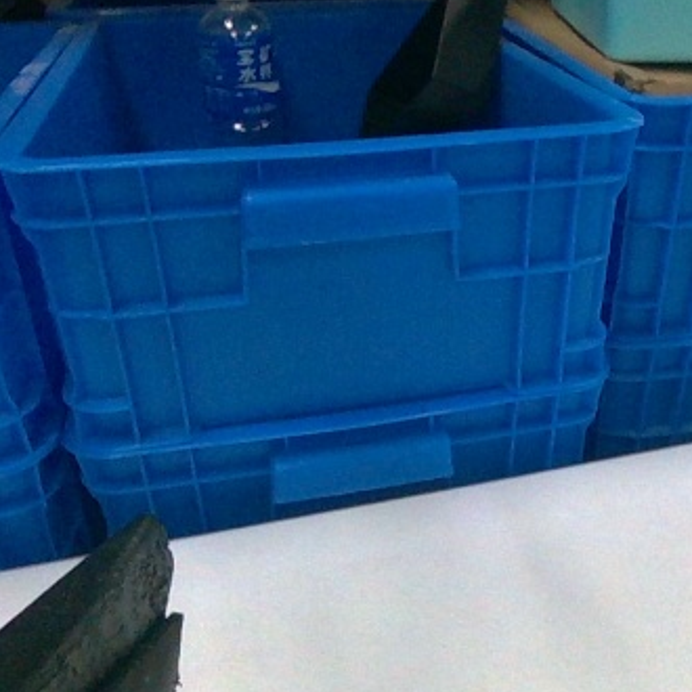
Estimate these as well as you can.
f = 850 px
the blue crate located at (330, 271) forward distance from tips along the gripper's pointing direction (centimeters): 31.3
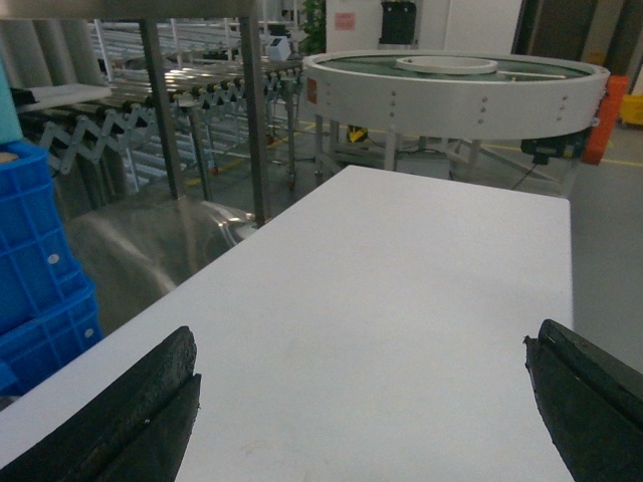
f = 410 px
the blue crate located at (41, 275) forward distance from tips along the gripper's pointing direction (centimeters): 27.5
